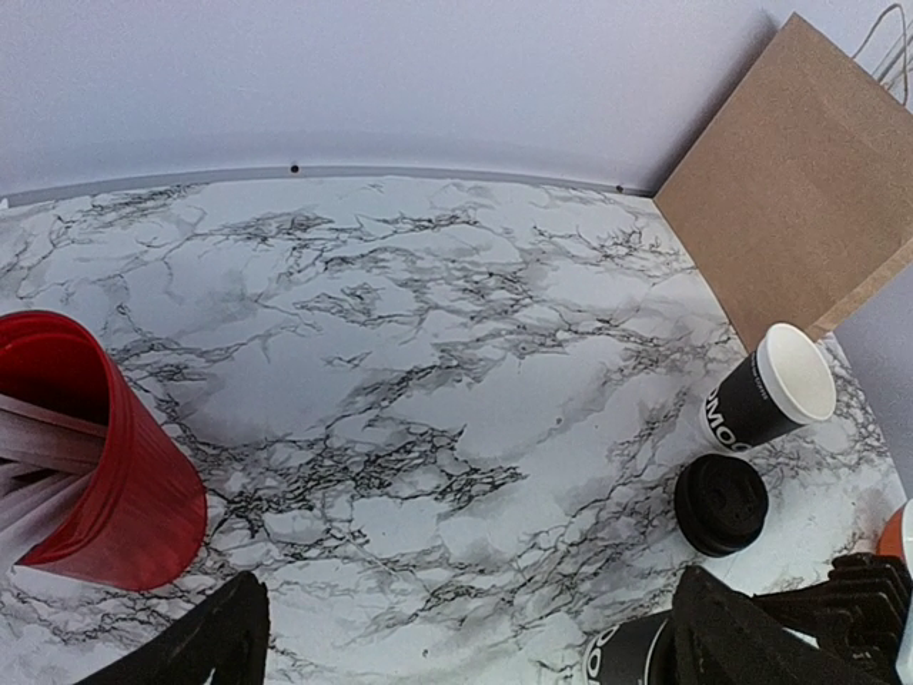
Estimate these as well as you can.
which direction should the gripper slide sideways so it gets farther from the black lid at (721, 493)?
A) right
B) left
B
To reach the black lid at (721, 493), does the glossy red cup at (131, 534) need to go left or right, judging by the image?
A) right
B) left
A
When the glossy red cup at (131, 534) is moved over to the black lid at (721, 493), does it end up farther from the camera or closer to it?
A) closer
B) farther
B
